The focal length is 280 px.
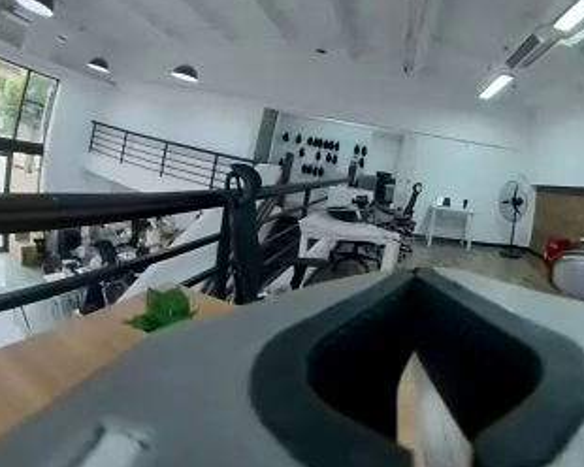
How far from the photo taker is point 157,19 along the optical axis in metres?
5.273

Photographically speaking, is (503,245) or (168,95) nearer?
(503,245)

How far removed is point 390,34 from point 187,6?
3807mm

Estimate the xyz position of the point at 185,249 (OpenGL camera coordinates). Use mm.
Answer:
(-453, -80, -1332)

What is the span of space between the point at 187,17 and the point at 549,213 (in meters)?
8.152

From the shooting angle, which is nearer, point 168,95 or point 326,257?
point 326,257

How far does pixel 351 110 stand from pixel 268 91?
1854 mm

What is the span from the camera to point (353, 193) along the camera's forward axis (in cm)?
277.2

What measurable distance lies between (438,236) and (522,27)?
413.3 cm

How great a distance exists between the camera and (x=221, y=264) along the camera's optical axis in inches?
65.06

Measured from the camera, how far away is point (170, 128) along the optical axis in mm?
6645

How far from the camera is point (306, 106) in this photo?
18.369 feet

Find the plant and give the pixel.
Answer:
(161, 311)

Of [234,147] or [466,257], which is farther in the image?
[234,147]

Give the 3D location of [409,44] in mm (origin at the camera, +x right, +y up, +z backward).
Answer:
(1708, 2988, -3587)

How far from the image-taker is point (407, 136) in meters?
5.115

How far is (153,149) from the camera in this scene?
6.922m

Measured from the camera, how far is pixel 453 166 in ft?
16.144
